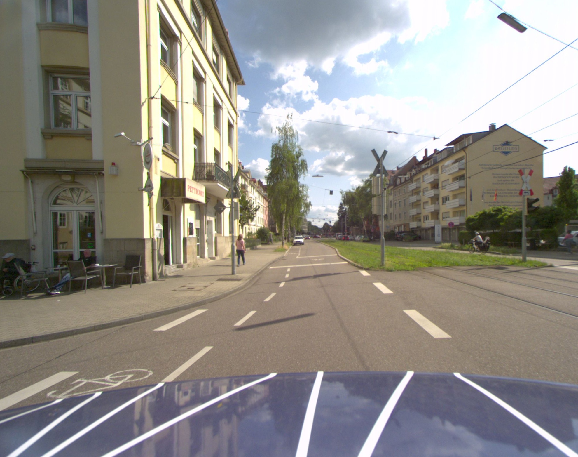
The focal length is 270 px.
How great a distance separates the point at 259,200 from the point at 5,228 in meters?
64.2

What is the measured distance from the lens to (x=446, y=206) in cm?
4396

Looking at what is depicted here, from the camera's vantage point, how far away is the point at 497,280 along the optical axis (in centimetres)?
789

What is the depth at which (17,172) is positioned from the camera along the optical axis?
989cm

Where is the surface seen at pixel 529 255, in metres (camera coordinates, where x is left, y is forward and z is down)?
(-17.74, 17.42, 1.96)

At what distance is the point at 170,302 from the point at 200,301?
0.78 m

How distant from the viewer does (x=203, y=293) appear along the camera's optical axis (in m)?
8.59

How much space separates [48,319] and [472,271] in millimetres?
13208

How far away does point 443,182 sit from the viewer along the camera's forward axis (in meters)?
44.9

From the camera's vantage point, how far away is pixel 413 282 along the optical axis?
826 centimetres

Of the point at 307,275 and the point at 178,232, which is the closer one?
the point at 307,275

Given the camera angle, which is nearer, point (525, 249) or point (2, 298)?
point (2, 298)

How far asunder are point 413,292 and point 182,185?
921 cm

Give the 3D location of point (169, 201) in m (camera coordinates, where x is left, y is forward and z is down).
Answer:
(4.76, 11.60, -1.09)

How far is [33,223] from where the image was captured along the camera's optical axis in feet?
32.6

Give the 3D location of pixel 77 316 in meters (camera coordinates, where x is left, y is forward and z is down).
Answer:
(4.73, 6.62, 2.02)

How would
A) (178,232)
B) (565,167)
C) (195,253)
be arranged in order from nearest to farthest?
(178,232)
(195,253)
(565,167)

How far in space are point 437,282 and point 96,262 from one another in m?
11.5

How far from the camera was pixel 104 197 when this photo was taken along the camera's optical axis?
9856 millimetres

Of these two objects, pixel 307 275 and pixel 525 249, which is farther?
pixel 525 249

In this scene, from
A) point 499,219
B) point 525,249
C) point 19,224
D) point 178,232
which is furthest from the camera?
point 499,219

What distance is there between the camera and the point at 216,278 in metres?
11.1

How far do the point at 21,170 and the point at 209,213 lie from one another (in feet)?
26.4
